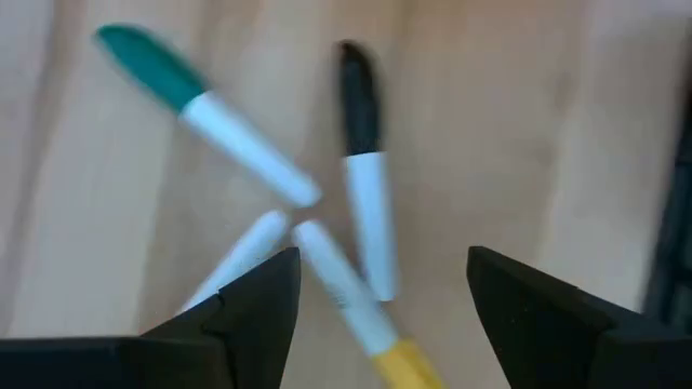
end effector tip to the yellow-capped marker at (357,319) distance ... 24 mm.
